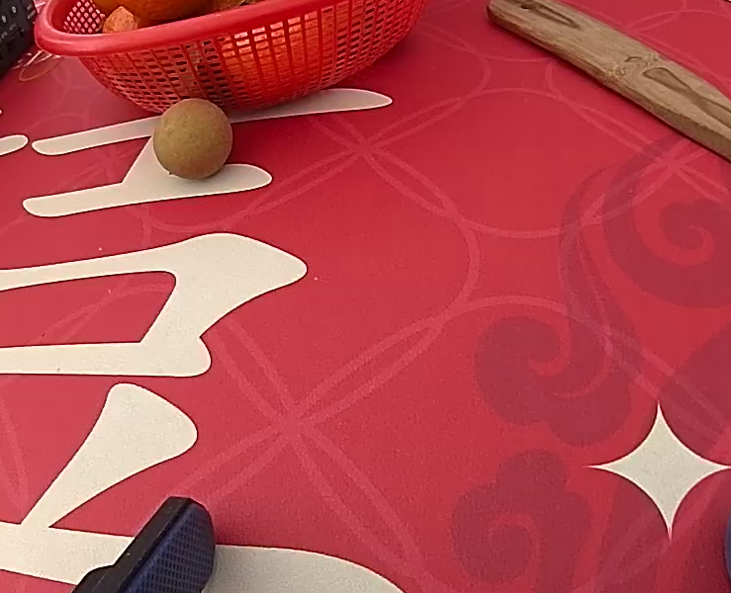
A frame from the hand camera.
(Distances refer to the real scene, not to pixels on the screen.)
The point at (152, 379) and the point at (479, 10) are 206 millimetres apart.
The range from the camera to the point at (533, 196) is 166 millimetres.
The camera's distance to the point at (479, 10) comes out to 246 millimetres.
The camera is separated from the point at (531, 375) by 130 millimetres.
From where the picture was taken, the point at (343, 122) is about 200 millimetres away.
